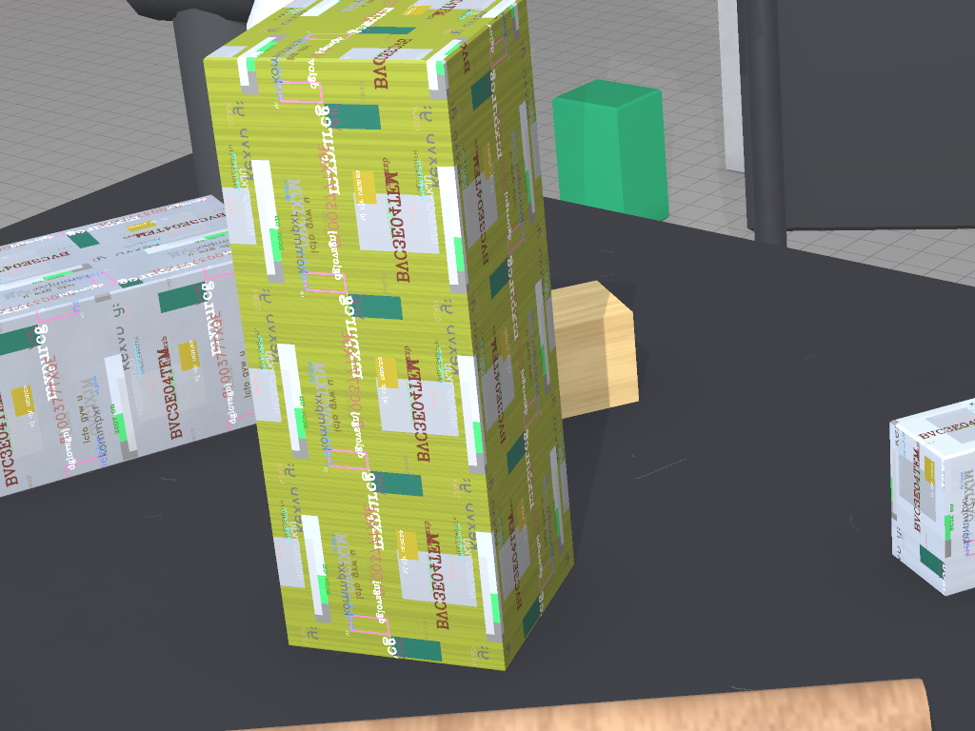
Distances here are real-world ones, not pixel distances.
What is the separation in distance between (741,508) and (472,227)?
185 millimetres

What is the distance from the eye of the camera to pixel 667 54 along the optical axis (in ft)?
14.689

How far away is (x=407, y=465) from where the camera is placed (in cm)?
66.8

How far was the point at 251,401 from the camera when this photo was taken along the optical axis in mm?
864

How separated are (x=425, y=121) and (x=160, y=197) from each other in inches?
20.99

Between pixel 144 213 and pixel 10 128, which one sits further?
pixel 10 128

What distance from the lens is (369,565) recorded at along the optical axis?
2.257 feet

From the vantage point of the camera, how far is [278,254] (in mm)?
652

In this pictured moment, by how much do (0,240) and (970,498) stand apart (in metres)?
0.566

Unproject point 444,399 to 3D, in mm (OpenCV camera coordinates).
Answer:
(-13, 10, 653)

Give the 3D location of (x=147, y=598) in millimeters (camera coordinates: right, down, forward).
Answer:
(-114, 78, 750)

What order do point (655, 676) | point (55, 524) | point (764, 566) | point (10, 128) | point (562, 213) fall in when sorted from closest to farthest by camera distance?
point (655, 676) → point (764, 566) → point (55, 524) → point (562, 213) → point (10, 128)

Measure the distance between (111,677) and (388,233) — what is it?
17.7 cm

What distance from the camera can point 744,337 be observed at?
2.964ft

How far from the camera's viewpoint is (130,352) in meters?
0.834

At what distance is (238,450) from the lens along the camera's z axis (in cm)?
84.9

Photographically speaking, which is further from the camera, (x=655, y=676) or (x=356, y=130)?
(x=655, y=676)
